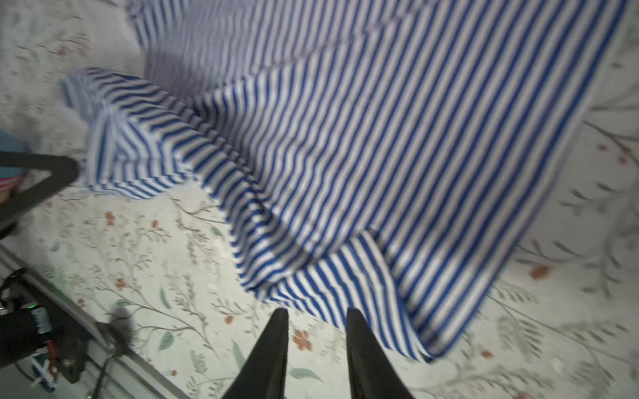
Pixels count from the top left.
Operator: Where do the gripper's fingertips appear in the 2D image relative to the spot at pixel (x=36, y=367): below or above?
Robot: above
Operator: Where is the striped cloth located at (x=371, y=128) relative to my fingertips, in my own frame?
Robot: 4.0 cm right, 5.5 cm up, 11.2 cm forward
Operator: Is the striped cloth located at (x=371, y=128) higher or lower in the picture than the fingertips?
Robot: higher
